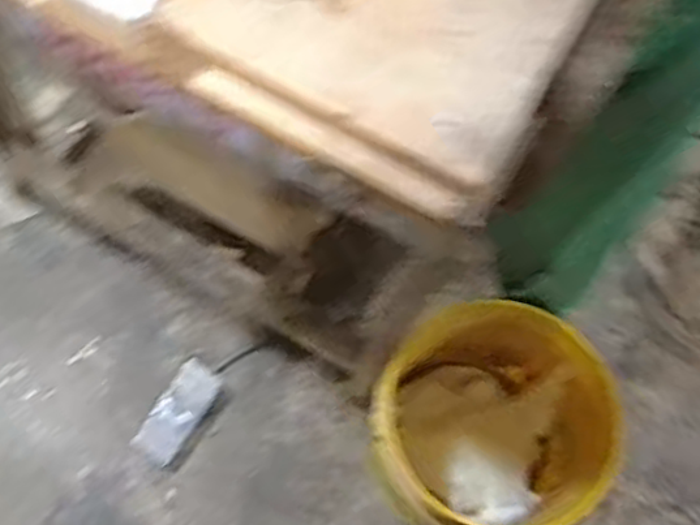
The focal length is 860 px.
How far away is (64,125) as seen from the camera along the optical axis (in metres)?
1.484

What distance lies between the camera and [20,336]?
4.966 ft

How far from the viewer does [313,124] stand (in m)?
0.793

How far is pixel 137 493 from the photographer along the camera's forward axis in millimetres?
1471

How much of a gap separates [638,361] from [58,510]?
3.564 feet

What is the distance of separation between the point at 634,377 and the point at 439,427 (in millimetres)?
423

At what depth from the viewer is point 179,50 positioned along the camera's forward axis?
796mm

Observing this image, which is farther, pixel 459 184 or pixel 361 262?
pixel 361 262

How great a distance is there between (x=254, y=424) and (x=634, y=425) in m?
0.697

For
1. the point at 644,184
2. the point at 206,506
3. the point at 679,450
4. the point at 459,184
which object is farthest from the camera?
the point at 679,450

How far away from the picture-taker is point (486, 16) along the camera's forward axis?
0.838 meters

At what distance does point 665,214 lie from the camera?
182.5 centimetres

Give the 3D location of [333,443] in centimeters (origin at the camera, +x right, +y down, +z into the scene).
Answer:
(-3.6, 31.6, 152.2)

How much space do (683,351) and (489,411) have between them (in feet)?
1.456

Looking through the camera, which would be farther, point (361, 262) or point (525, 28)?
point (361, 262)

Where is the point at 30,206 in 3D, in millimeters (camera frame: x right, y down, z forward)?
(-640, -112, 1650)

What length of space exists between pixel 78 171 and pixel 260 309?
0.432 metres

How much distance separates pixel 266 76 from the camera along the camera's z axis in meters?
0.808

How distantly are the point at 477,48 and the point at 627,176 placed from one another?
0.497 metres

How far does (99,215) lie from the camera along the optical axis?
1.554m

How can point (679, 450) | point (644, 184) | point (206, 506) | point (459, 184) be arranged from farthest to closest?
point (679, 450) → point (206, 506) → point (644, 184) → point (459, 184)

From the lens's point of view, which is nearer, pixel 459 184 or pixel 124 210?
pixel 459 184

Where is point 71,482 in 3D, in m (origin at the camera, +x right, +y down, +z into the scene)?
(-0.501, 0.394, 1.496)
